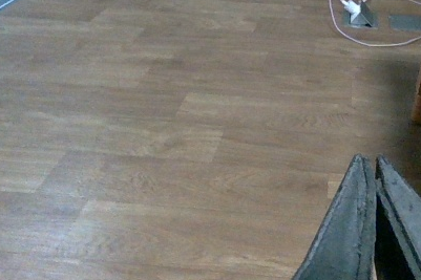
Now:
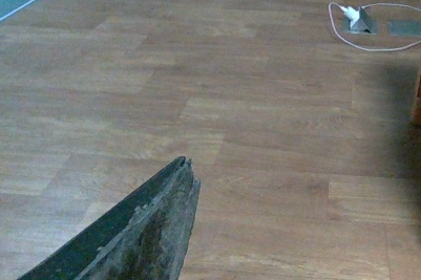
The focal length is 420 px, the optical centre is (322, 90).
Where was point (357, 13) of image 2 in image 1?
[358, 6]
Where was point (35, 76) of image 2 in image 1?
[30, 69]
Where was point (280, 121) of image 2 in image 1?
[279, 117]
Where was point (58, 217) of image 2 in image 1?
[53, 216]
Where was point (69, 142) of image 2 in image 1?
[65, 138]
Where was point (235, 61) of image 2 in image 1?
[234, 55]
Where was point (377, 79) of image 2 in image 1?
[377, 75]
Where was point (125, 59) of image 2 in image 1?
[122, 52]
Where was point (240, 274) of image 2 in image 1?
[238, 276]
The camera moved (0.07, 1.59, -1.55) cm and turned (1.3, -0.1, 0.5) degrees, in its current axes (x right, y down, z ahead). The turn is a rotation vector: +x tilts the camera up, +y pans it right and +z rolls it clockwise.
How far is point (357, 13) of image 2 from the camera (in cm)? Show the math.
Match in image 1: (358, 6)
Lens distortion: small
Without the rotation = (358, 6) rotated by (-1.3, 0.1, -0.5) degrees = (358, 16)
Shift in y = 16 - 13 = 3 px, too small to triangulate
Depth by eye ≈ 155.7 cm
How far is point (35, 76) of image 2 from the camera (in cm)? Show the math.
Match in image 1: (30, 69)
Lens distortion: too large to triangulate
Depth by eye ≈ 115.9 cm
